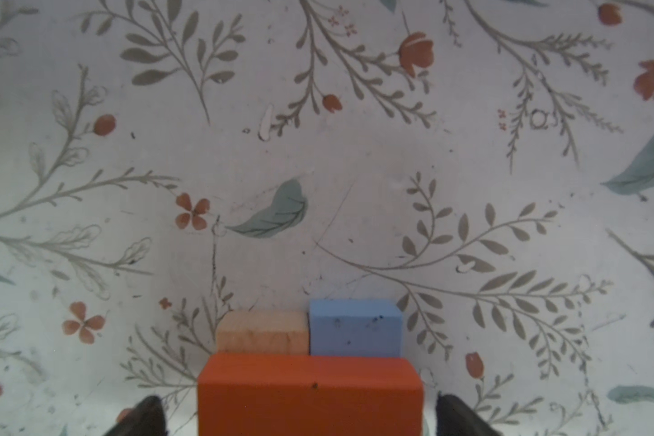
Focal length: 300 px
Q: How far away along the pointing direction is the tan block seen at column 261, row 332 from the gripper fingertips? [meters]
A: 0.011 m
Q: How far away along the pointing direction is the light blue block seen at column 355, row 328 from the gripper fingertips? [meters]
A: 0.011 m
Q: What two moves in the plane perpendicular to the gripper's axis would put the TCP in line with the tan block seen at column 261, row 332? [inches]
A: left 0.5 in; up 0.8 in
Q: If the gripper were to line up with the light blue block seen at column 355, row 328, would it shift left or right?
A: right
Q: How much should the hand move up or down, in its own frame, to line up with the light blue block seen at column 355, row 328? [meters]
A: up 0.023 m
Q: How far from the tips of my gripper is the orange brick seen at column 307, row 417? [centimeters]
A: 1.4 cm
